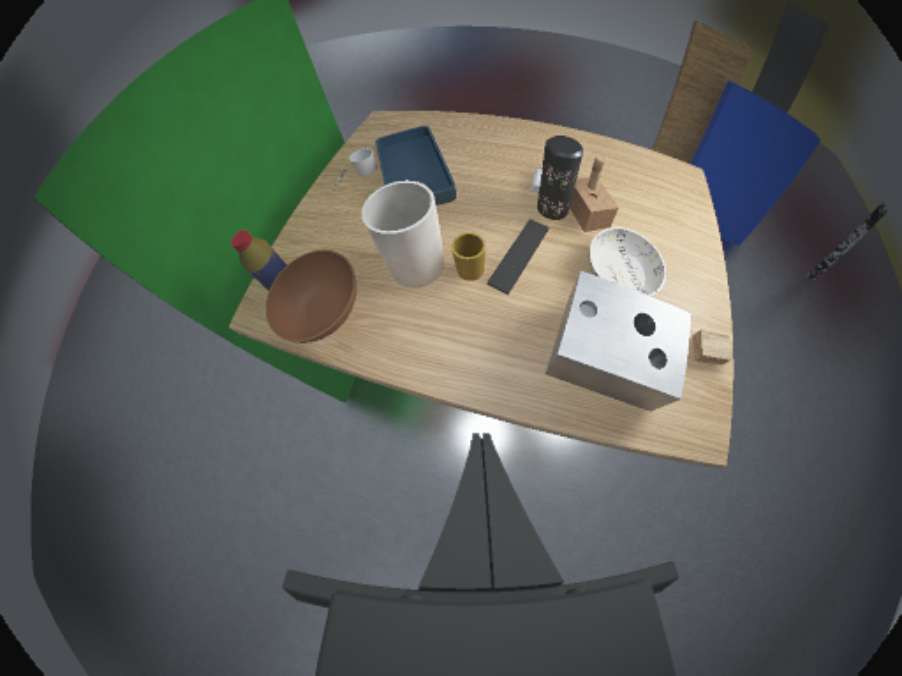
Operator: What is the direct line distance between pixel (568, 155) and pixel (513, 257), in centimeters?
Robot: 17
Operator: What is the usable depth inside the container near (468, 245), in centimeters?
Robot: 5
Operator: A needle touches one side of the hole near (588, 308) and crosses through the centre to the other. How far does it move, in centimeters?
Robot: 2
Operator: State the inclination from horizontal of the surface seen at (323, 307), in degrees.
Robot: 0
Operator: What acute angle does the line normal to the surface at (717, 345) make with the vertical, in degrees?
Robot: 0
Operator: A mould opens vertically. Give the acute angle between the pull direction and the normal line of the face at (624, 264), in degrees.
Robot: 0
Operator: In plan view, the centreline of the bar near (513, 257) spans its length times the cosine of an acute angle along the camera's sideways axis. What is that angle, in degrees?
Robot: 57
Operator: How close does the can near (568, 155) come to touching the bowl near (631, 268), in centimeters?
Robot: 7
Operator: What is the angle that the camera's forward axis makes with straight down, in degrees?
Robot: 22
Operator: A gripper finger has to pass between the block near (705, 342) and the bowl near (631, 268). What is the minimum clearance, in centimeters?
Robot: 8
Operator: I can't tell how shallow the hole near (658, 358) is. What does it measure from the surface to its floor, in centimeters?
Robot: 3
